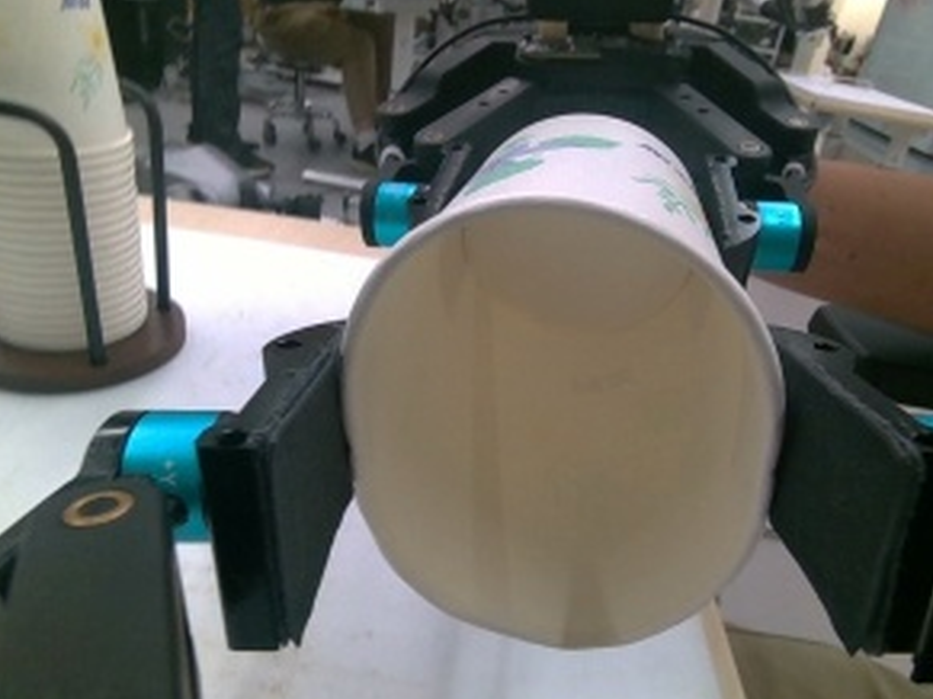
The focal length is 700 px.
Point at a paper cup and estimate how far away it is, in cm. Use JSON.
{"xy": [565, 389], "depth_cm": 12.9}
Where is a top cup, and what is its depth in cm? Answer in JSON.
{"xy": [27, 40], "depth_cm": 27.6}
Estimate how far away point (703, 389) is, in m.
0.109
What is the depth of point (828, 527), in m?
0.082
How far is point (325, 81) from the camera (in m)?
3.260
